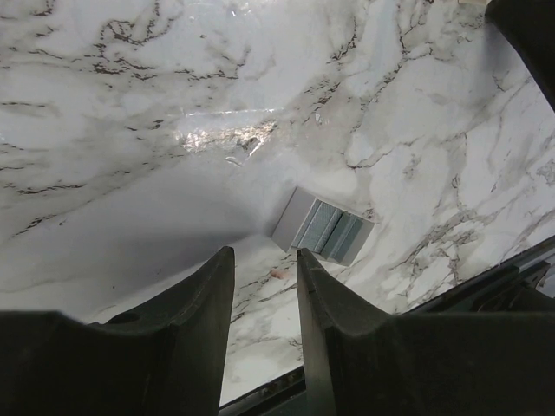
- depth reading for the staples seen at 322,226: 0.174 m
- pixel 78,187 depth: 0.111 m
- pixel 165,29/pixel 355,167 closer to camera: Pixel 165,29
